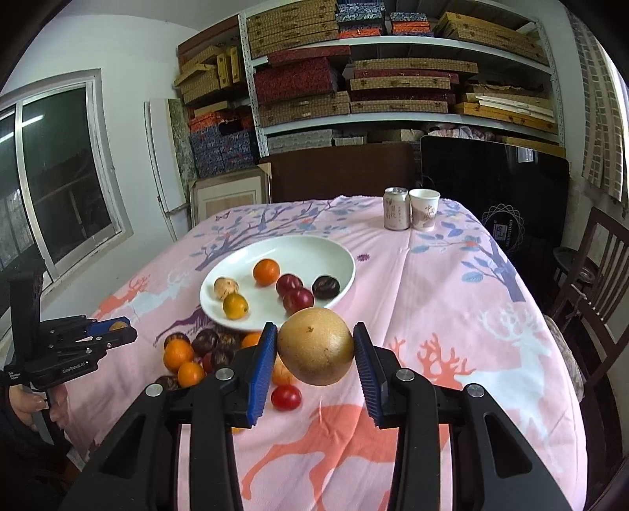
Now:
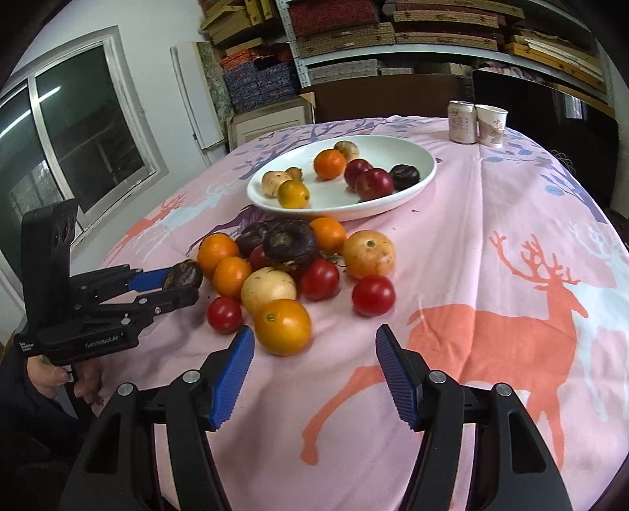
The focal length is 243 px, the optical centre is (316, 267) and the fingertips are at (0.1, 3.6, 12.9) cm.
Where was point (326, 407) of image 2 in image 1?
[254, 467]
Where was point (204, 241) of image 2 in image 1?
[167, 342]
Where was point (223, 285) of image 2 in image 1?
[184, 384]
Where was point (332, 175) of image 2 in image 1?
[268, 282]
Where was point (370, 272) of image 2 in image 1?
[283, 382]
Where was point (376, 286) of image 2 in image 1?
[287, 393]
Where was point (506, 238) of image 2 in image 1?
[406, 341]
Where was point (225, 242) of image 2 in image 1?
[184, 346]
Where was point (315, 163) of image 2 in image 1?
[254, 272]
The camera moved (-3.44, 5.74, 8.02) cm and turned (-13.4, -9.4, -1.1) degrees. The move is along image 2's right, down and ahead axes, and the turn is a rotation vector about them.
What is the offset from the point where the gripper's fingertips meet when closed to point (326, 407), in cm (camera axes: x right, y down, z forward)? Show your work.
Same point in image 1: (254, 467)
Lens distortion: too large to triangulate
Estimated depth ~ 12.2 cm
Right of the camera ~ 0.6 cm
Down from the camera ~ 8.0 cm
Offset = (right, down, depth) - fingertips = (0.6, 8.0, 12.2) - (0.1, 3.6, 12.9) = (0.5, 4.4, -0.7) cm
Between the fingers? no
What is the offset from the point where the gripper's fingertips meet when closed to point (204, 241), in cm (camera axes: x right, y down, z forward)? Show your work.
Same point in image 1: (167, 342)
Lens distortion: too large to triangulate
Estimated depth ~ 22.0 cm
Right of the camera ~ -11.0 cm
Down from the camera ~ -2.5 cm
Offset = (right, down, depth) - fingertips = (-11.0, -2.5, 22.0) - (0.1, 3.6, 12.9) = (-11.1, -6.1, 9.1) cm
Between the fingers? no
